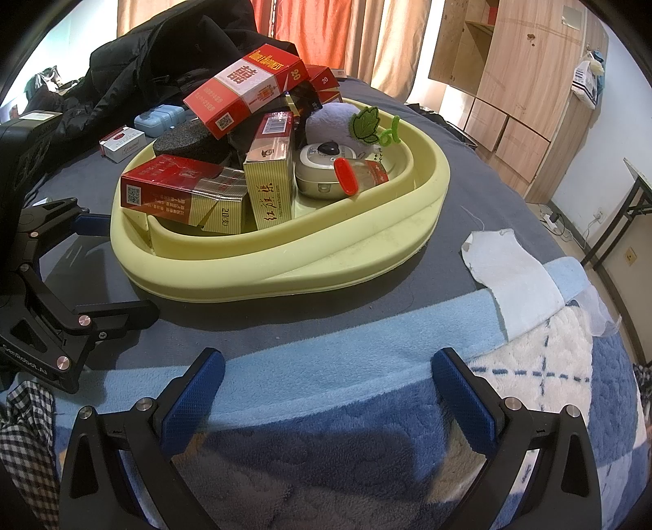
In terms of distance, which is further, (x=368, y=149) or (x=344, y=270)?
(x=368, y=149)

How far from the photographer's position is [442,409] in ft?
0.29

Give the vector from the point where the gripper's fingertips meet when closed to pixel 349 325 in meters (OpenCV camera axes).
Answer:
(0.008, -0.013, -0.013)

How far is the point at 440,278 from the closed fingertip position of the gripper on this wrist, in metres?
0.07

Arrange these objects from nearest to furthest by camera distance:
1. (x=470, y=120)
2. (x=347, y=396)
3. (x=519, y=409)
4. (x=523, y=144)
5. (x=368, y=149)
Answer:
(x=519, y=409) → (x=347, y=396) → (x=368, y=149) → (x=523, y=144) → (x=470, y=120)

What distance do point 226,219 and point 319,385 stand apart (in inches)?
3.90

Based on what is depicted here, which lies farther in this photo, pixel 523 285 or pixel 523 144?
pixel 523 144

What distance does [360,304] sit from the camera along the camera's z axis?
0.403 ft

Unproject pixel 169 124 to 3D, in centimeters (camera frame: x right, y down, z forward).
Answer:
(-28.5, -26.7, 31.3)

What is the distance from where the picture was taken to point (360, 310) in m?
0.12

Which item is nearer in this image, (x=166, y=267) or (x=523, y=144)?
(x=166, y=267)

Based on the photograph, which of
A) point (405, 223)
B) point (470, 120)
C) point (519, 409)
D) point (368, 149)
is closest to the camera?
point (519, 409)

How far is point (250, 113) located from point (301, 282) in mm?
146

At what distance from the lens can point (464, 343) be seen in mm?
104

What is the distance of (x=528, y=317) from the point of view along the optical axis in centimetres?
10.9

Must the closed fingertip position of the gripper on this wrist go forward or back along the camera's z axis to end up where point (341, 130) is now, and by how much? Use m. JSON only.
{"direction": "forward", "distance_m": 0.034}

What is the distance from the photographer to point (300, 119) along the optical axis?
0.558ft

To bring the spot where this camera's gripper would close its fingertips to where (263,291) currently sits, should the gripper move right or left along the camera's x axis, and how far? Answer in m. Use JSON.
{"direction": "left", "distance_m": 0.029}

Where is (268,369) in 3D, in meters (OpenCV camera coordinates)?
(-0.027, 0.040, 0.101)

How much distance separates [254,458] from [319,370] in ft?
0.16

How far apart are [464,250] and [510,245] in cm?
4.6

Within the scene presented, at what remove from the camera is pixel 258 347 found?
111mm

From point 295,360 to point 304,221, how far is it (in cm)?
6.5

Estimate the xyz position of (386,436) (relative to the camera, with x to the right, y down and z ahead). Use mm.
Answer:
(22, 64, 83)

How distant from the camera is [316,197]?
15.0 cm

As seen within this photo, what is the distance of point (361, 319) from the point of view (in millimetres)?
117

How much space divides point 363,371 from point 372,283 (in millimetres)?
49
